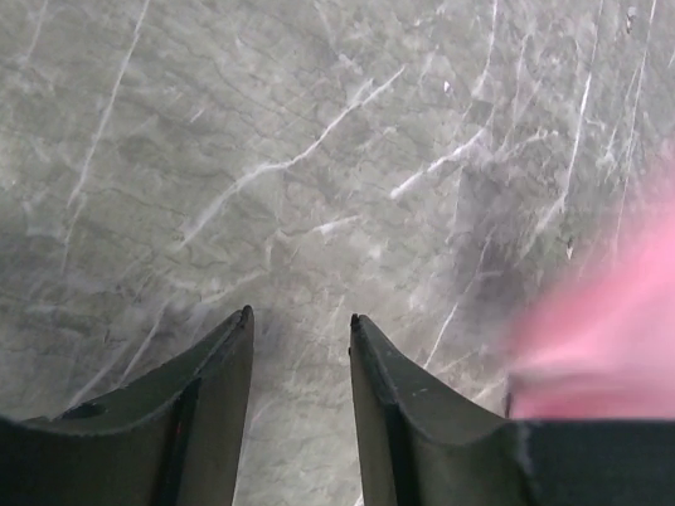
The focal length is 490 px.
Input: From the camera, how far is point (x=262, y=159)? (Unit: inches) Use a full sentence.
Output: Point (x=262, y=159) has a depth from the camera of 6.9 in.
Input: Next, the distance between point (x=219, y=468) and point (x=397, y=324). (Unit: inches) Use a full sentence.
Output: From point (x=219, y=468) to point (x=397, y=324) it is 5.6 in.
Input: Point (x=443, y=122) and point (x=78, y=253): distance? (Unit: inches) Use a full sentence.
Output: The distance separating point (x=443, y=122) and point (x=78, y=253) is roughly 7.0 in.
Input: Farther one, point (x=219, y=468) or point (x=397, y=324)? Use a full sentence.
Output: Measured from the camera, the farther of point (x=219, y=468) and point (x=397, y=324) is point (x=397, y=324).
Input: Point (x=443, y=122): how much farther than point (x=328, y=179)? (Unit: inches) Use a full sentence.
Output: The depth of point (x=443, y=122) exceeds that of point (x=328, y=179) by 1.9 in.
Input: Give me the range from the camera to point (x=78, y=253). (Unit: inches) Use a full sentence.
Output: The depth of point (x=78, y=253) is 5.3 in.
